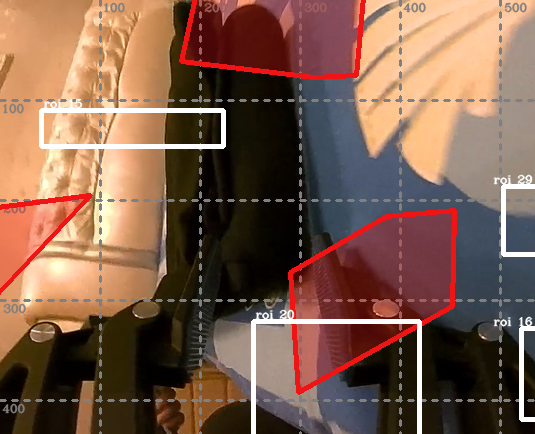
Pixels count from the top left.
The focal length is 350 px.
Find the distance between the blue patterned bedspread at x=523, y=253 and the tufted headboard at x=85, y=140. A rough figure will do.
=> 1.52 meters
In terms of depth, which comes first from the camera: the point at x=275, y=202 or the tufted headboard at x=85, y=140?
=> the point at x=275, y=202
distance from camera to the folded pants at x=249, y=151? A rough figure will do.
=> 0.16 meters
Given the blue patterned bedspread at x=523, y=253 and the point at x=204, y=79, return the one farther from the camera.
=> the point at x=204, y=79
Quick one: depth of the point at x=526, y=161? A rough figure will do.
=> 0.06 meters
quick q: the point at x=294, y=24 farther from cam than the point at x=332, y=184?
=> yep
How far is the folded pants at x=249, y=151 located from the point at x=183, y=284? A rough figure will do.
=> 0.09 meters
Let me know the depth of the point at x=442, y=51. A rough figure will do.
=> 0.08 meters
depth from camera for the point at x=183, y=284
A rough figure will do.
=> 0.09 meters
